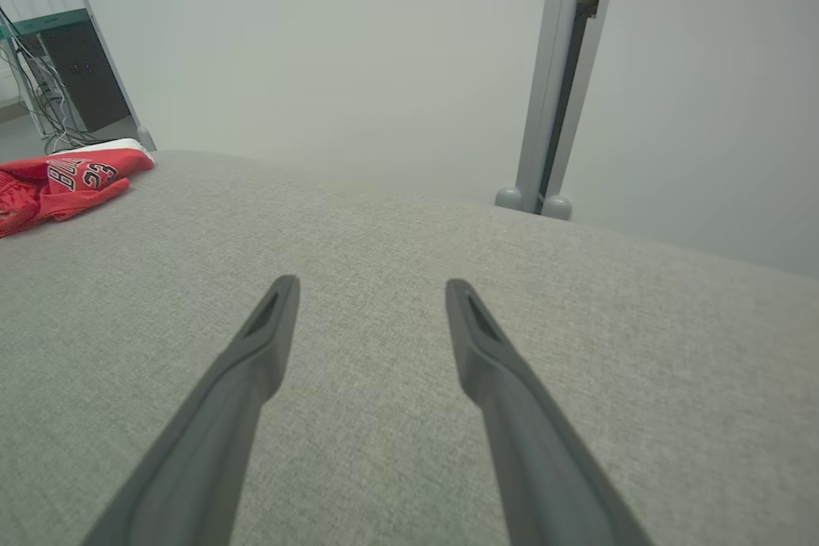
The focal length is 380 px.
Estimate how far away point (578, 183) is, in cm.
52.2
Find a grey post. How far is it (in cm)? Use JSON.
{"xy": [551, 104], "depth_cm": 48.5}
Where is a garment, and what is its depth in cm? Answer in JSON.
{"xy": [5, 195], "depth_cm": 31.3}
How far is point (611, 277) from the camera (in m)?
0.23
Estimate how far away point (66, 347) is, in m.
0.21
